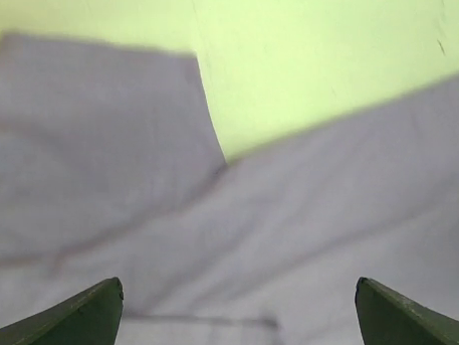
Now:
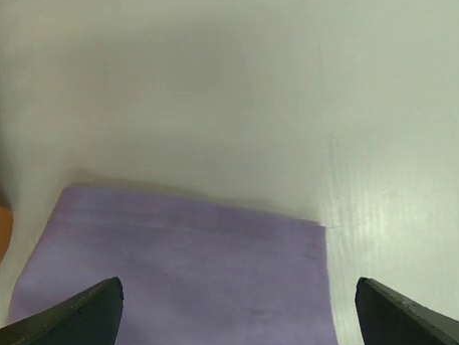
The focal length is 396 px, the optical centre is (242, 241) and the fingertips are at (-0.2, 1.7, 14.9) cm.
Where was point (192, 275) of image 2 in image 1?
[107, 98]
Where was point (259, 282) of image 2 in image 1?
[156, 100]
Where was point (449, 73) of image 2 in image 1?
out of view
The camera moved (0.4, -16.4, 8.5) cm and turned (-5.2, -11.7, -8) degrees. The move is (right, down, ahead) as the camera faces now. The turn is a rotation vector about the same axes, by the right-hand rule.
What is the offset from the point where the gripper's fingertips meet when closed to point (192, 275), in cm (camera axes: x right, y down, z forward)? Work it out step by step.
Match in image 1: (107, 98)
Lens distortion: small
Corrected for the turn = (107, 98) rotated by (5.2, 11.7, 8) degrees = (212, 51)
Shift in y = 51 - 275 = -224 px
Pixels from centre = 51 - 241 = -190 px
Depth = (focal length · move down - pixels from centre · move ahead) / shift = (396 · (-16.4) - (-190) · 8.5) / (-224) = (-6494.4 - (-1615)) / (-224) = -4879.4 / (-224) = 21.8 cm
Right of the camera = (x - centre x) · depth / focal length = (192 - 242) · 21.8 / 396 = -2.8 cm
Down from the camera = (y - centre y) · depth / focal length = (275 - 241) · 21.8 / 396 = 1.9 cm
From the fingertips = (right, down, depth) - fingertips = (-2.8, 1.9, 21.8) - (-0.2, 1.7, 14.9) = (-2.6, 0.2, 6.9) cm
Between the fingers? no
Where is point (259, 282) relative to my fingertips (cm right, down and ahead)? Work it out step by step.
Match in image 1: (156, 100)
Lens distortion: small
Corrected for the turn = (156, 100) rotated by (5.2, 11.7, 8) degrees = (260, 56)
Shift in y = 56 - 282 = -226 px
Pixels from centre = 56 - 241 = -185 px
Depth = (focal length · move down - pixels from centre · move ahead) / shift = (396 · (-16.4) - (-185) · 8.5) / (-226) = (-6494.4 - (-1572.5)) / (-226) = -4921.9 / (-226) = 21.8 cm
Right of the camera = (x - centre x) · depth / focal length = (259 - 242) · 21.8 / 396 = 0.9 cm
Down from the camera = (y - centre y) · depth / focal length = (282 - 241) · 21.8 / 396 = 2.3 cm
From the fingertips = (right, down, depth) - fingertips = (0.9, 2.3, 21.8) - (-0.2, 1.7, 14.9) = (1.1, 0.6, 6.9) cm
Between the fingers? no
